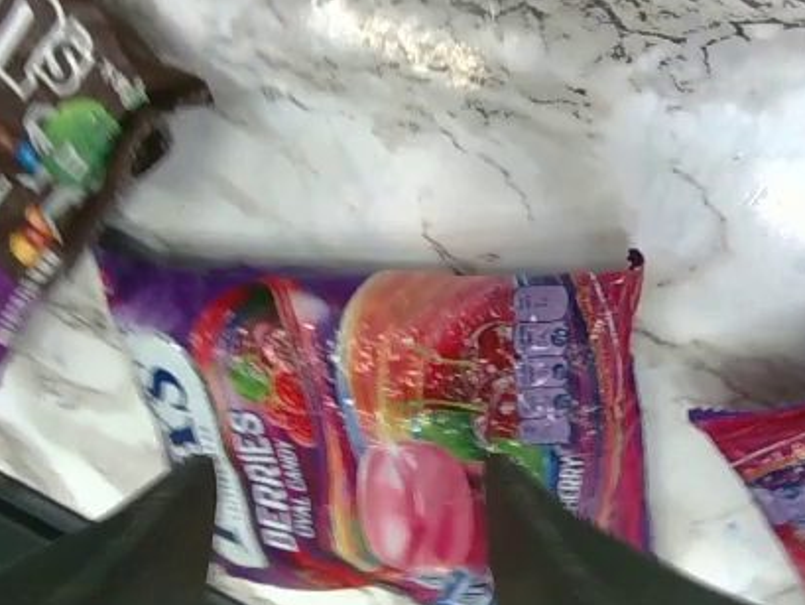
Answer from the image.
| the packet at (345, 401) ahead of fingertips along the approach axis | 3.9 centimeters. |
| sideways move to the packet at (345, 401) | Left by 0.2 centimeters. |
